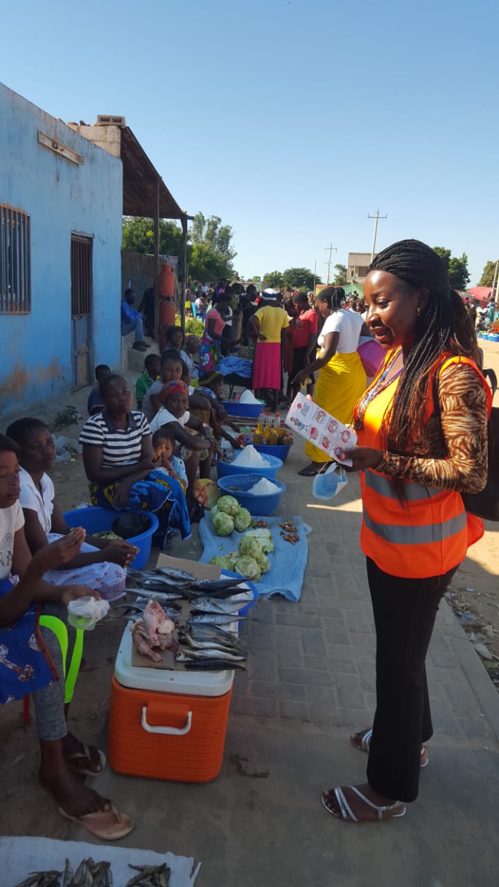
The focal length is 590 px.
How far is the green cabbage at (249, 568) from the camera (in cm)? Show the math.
Edges: (234, 569), (260, 569)
Real size: about 17.3 cm
Size in the image = 260 - 234 = 26 px
Distance from the camera = focal length * real size / size in the image = 590 * 17.3 / 26 = 392.6 cm
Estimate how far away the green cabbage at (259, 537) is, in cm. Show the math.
Edges: (245, 531), (273, 549)
Real size: about 25.8 cm
Size in the image = sqrt((273 - 245)^2 + (549 - 531)^2) = 33 px
Distance from the camera = focal length * real size / size in the image = 590 * 25.8 / 33 = 461.3 cm
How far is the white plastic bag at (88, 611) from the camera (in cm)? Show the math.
Edges: (66, 608), (109, 608)
Real size: about 15.1 cm
Size in the image = 109 - 66 = 43 px
Distance from the camera = focal length * real size / size in the image = 590 * 15.1 / 43 = 207.2 cm
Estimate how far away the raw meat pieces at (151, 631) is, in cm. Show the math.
Edges: (154, 600), (154, 662)
Real size: about 25.3 cm
Size in the image = 662 - 600 = 62 px
Distance from the camera = focal length * real size / size in the image = 590 * 25.3 / 62 = 240.8 cm
